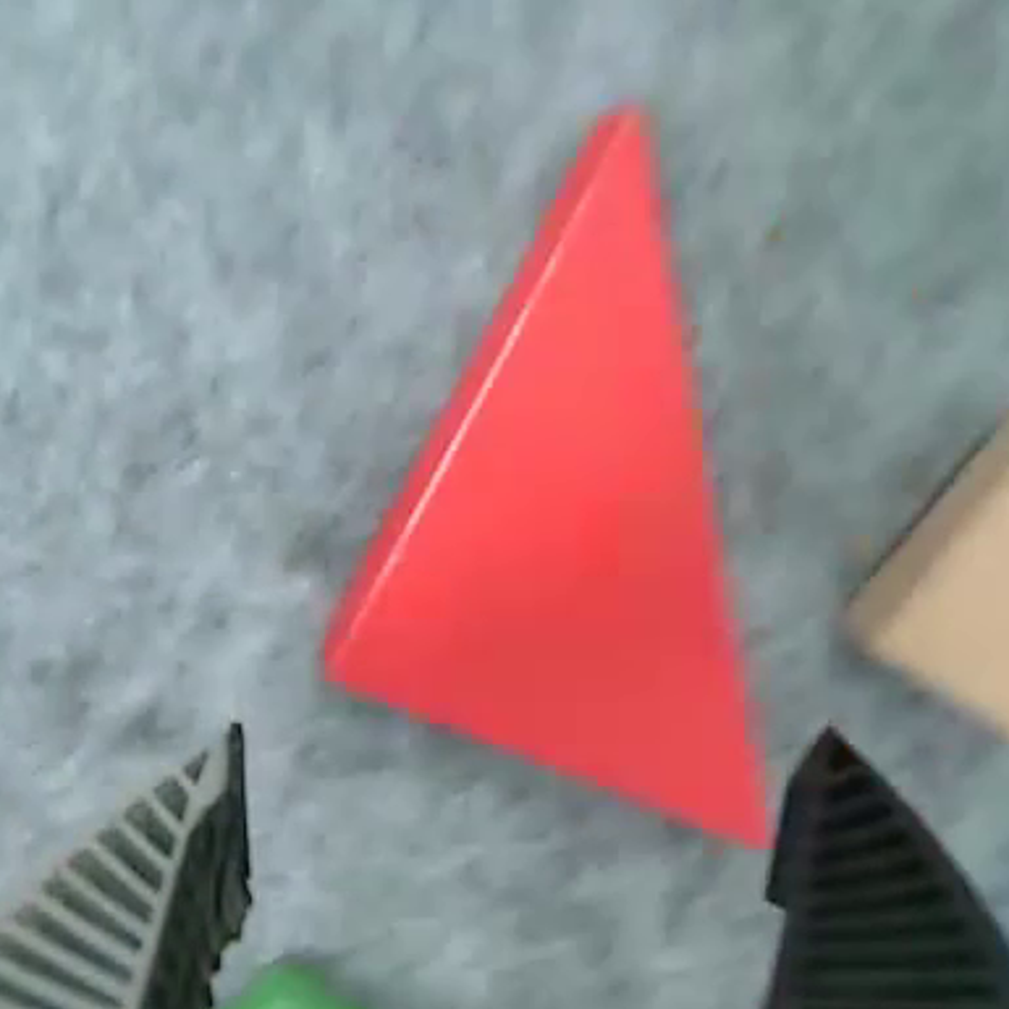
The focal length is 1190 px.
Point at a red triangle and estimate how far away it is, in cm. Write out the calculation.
Location: (564, 514)
Edges: (379, 532), (709, 474)
Size in the image = √((709 − 379)² + (532 − 474)²) = 335 px
True size ≈ 4.4 cm
Distance = focal length × true size ÷ size in the image = 1190 × 4.4 ÷ 335 = 15.6 cm
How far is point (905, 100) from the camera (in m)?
0.140
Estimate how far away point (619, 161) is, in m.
0.136
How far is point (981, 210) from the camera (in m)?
0.145
